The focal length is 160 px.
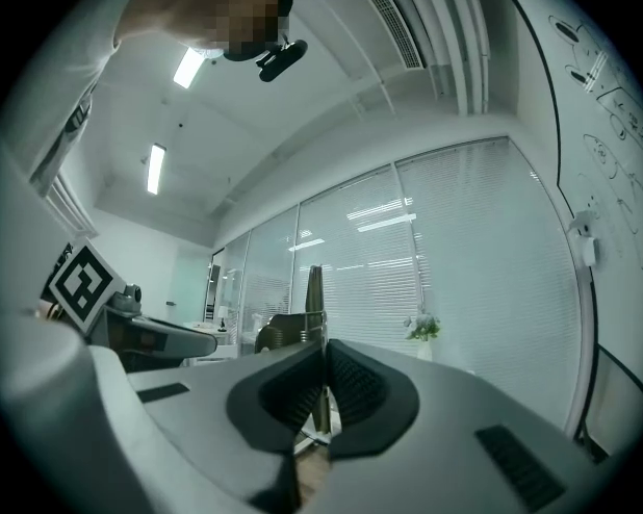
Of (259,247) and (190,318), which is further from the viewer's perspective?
(190,318)

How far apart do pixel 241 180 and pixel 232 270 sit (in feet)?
5.377

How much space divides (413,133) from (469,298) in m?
1.329

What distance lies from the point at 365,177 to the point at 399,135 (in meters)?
0.508

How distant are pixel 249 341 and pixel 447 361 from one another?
208.6 centimetres

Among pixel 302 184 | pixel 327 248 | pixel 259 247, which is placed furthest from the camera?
pixel 259 247

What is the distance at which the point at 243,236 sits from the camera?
2557 mm

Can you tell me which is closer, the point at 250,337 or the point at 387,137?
the point at 387,137

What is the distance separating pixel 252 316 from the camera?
1.852 metres

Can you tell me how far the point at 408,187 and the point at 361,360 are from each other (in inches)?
48.79

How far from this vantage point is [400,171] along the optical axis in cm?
106.1

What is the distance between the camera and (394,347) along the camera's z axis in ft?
2.683

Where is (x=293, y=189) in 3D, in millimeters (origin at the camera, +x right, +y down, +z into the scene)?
(-343, -828, 1842)

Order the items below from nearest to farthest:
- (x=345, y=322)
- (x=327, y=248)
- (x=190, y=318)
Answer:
(x=345, y=322) → (x=327, y=248) → (x=190, y=318)

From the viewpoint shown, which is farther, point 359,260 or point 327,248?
point 327,248

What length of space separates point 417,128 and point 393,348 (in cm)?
172.2

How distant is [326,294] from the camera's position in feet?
4.036

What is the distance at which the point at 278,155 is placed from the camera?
6.941 feet

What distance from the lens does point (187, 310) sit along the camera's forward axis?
9.620ft

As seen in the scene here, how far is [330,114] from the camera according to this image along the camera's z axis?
5.020 feet

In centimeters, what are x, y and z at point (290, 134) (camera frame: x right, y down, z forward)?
(-41.9, -163.0, 177.8)

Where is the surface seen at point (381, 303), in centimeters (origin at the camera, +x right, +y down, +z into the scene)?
(38.4, 29.9, 94.7)

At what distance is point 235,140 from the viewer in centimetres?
180.1
